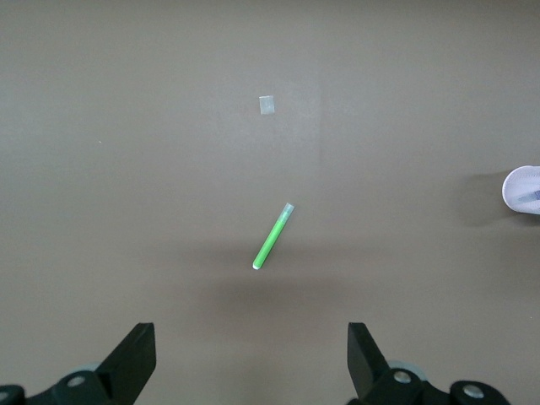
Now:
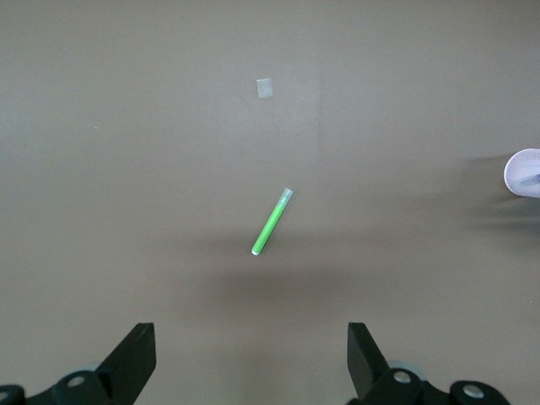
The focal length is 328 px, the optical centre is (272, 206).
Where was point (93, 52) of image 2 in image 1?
[99, 69]
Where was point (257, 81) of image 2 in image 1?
[260, 98]
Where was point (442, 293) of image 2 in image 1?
[442, 308]
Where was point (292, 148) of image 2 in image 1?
[293, 163]
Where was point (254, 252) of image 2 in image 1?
[255, 267]
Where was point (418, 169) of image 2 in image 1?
[418, 184]
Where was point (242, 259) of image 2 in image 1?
[243, 273]
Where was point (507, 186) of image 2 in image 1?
[505, 202]
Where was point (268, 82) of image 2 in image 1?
[270, 99]
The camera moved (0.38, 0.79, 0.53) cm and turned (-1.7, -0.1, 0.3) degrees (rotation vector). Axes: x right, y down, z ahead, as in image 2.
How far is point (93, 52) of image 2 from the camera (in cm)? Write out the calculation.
Match in image 1: (99, 69)
Lens distortion: small
With the camera's turn undone = (99, 69) rotated by (1.7, 0.1, -0.3) degrees = (97, 58)
Shift in y = 58 - 52 = 6 px, too small to triangulate
Depth by eye ≈ 54.7 cm
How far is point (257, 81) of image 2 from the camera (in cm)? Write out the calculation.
Match in image 1: (260, 98)
Lens distortion: small
With the camera's turn undone = (260, 98) rotated by (1.7, 0.1, -0.3) degrees = (260, 87)
Shift in y = 87 - 81 = 6 px, too small to triangulate
Depth by eye ≈ 54.7 cm
